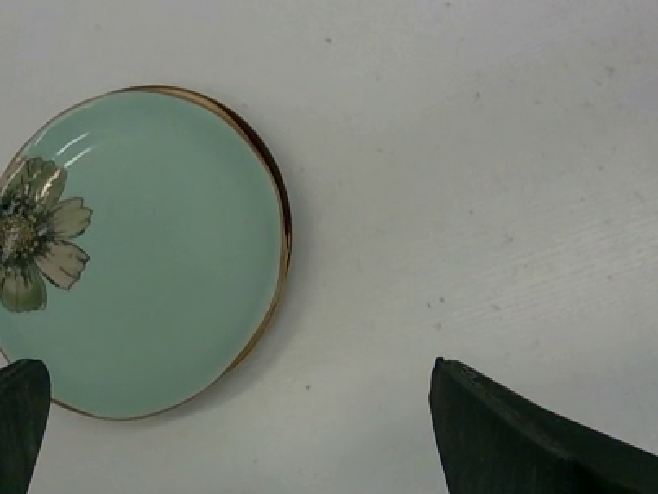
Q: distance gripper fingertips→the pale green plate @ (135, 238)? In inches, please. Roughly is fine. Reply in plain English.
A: It's 11 inches.
